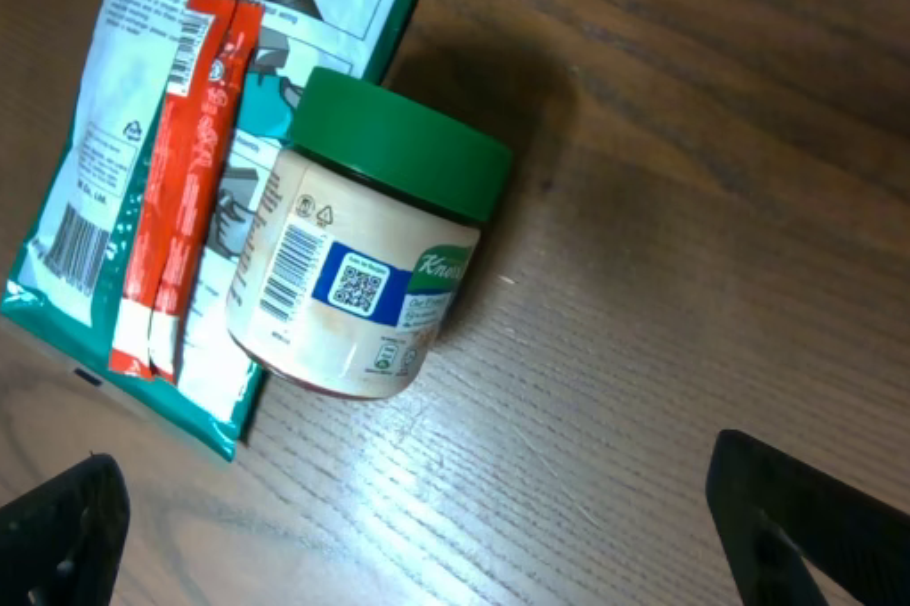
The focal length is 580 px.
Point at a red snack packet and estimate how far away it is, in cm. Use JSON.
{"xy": [227, 73], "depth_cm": 21.5}
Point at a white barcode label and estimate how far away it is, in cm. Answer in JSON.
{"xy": [196, 20], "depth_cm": 21.8}
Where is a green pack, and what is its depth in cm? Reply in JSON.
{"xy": [339, 6], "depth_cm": 20.4}
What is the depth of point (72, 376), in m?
0.28
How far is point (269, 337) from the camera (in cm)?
16.0
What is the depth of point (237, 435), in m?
0.24
